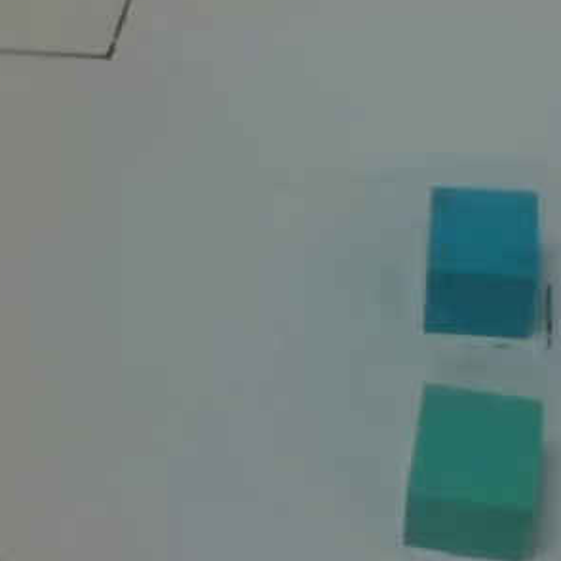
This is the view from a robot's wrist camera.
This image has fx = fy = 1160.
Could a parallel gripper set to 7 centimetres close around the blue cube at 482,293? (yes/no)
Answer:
yes
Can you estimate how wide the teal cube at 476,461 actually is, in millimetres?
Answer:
I'd say 41 millimetres.
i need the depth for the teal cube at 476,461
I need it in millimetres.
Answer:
I'd estimate 368 millimetres.
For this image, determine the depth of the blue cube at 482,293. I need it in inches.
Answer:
16.6 inches, roughly.
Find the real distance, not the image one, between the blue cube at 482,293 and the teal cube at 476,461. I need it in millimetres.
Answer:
It's about 77 millimetres.
